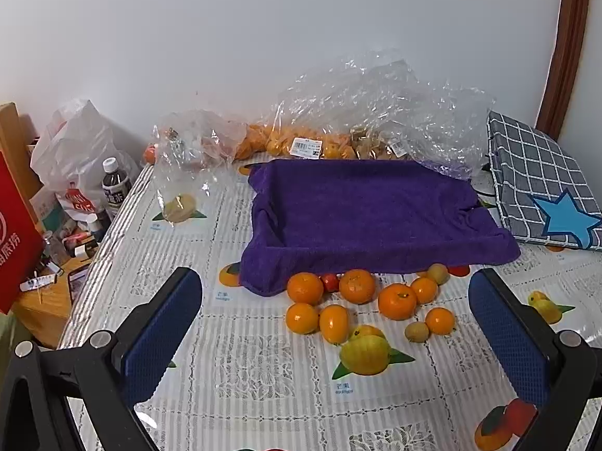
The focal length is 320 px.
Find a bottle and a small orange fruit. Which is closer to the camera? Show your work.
Bottle: at (117, 187), depth ≈ 50.2 cm
Small orange fruit: at (305, 288), depth ≈ 33.6 cm
Comparison: 33.6 < 50.2
Answer: small orange fruit
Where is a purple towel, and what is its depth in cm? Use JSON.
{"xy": [319, 215], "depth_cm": 47.5}
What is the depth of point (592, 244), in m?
0.413
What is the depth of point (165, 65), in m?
0.588
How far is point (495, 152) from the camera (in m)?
0.587
